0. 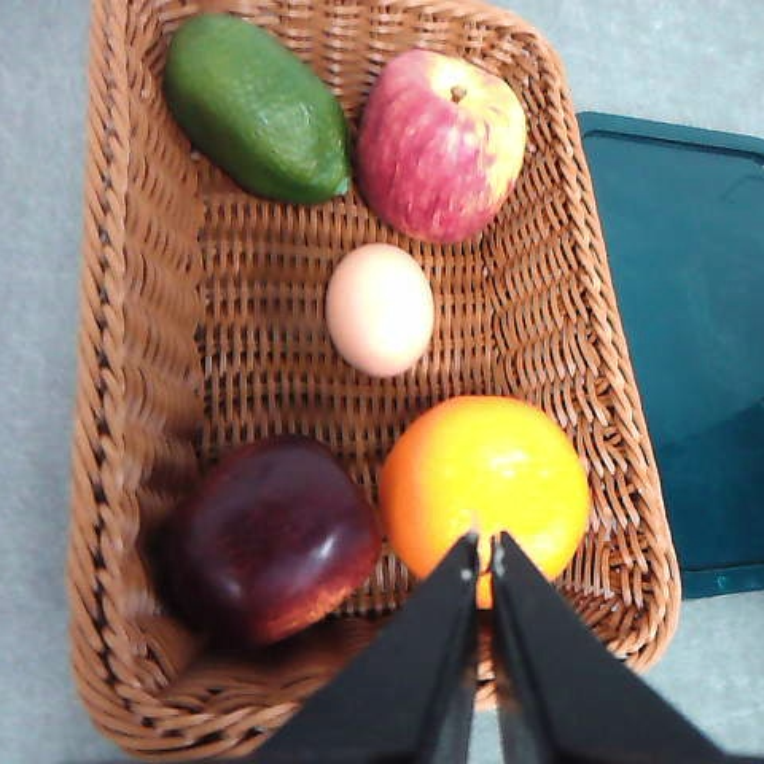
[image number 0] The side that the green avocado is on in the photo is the left.
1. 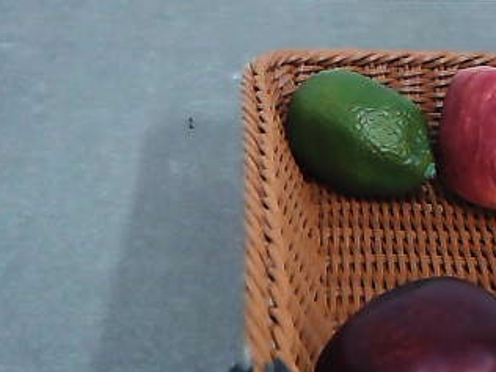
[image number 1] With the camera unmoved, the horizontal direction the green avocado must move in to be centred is left.
